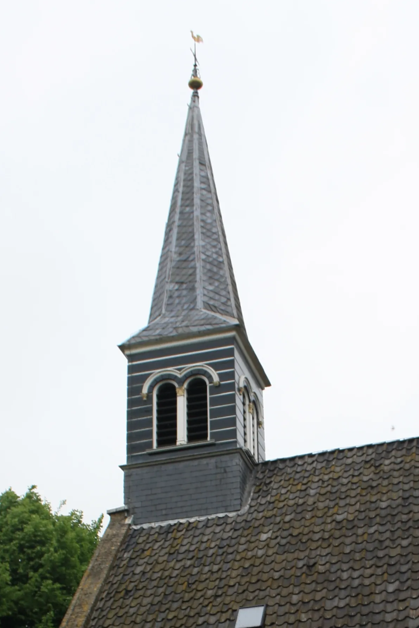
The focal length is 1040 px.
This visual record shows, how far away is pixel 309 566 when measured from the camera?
1891cm

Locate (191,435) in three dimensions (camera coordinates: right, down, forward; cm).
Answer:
(-41, 272, 2339)

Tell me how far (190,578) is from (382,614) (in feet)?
14.0

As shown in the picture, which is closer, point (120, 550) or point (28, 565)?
point (120, 550)

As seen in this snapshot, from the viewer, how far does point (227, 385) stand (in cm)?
2362

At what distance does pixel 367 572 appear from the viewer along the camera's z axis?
1817cm

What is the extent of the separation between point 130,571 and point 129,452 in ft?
10.9

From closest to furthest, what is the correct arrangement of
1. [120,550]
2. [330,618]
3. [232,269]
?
[330,618] → [120,550] → [232,269]

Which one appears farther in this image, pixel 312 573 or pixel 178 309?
pixel 178 309

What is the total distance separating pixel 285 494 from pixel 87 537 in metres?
13.6

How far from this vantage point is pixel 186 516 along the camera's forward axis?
22.0 meters

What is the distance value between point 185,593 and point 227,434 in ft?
14.3

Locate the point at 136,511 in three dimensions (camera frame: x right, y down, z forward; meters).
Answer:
(-1.58, 4.26, 22.48)

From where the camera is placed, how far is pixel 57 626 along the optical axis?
2874 cm

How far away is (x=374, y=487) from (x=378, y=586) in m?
3.12

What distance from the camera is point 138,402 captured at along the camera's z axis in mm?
24000

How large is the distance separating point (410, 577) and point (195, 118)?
1642 cm

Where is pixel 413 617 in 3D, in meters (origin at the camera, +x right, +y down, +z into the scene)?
(3.29, 4.88, 16.77)

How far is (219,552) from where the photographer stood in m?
20.4

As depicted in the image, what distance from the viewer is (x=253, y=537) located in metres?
20.5

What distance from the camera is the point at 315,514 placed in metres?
20.4

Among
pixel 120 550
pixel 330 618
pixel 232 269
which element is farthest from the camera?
pixel 232 269

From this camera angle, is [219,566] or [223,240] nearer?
[219,566]
